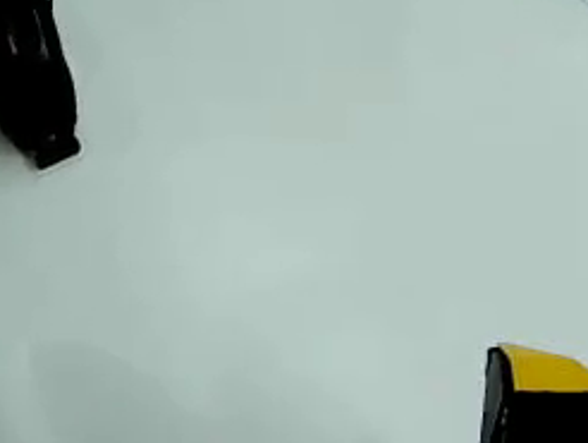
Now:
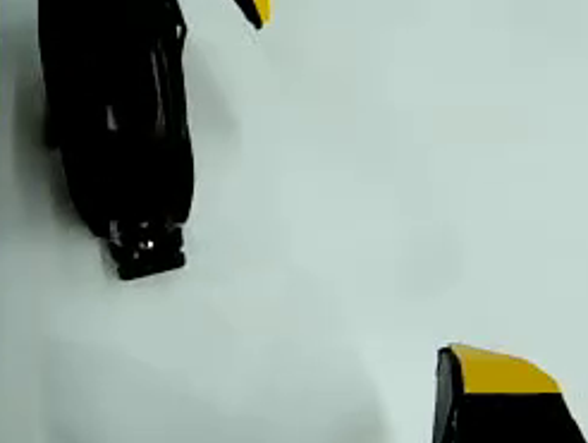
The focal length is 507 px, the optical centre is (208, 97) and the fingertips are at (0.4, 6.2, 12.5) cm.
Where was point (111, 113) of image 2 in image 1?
[11, 40]
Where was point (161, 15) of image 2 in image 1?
out of view
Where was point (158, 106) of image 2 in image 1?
[42, 41]
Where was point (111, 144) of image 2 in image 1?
[15, 68]
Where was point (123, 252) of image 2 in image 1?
[37, 151]
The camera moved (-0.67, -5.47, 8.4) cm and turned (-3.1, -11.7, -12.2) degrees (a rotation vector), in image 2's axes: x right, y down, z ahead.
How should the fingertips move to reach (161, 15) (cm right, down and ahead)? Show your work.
In image 1: out of view, so can't triangulate
Depth by eye ≈ 15.9 cm
Right of the camera = (x − centre x) × depth / focal length = (161 − 208) × 15.9 / 507 = -1.5 cm
Down from the camera = (y − centre y) × depth / focal length = (15 − 97) × 15.9 / 507 = -2.6 cm
Offset = (right, down, depth) − fingertips = (-1.5, -2.6, 15.9) − (0.4, 6.2, 12.5) = (-1.9, -8.8, 3.4) cm
Between the fingers? no
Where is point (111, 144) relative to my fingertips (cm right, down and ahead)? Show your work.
In image 1: (15, 68)
Lens distortion: small
Corrected for the turn = (15, 68) rotated by (3.1, 11.7, 12.2) degrees = (138, 15)
Parallax in y = 15 − 144 = -129 px
Pixels from centre = 15 − 97 = -82 px
Depth = (focal length × move down − pixels from centre × move ahead) / parallax = (507 × (-5.47) − (-82) × 8.4) / (-129) = (-2773.29 − (-688.8)) / (-129) = -2084.49 / (-129) = 16.2 cm
Right of the camera = (x − centre x) × depth / focal length = (111 − 208) × 16.2 / 507 = -3.1 cm
Down from the camera = (y − centre y) × depth / focal length = (144 − 97) × 16.2 / 507 = 1.5 cm
Offset = (right, down, depth) − fingertips = (-3.1, 1.5, 16.2) − (0.4, 6.2, 12.5) = (-3.5, -4.7, 3.7) cm
Between the fingers? no
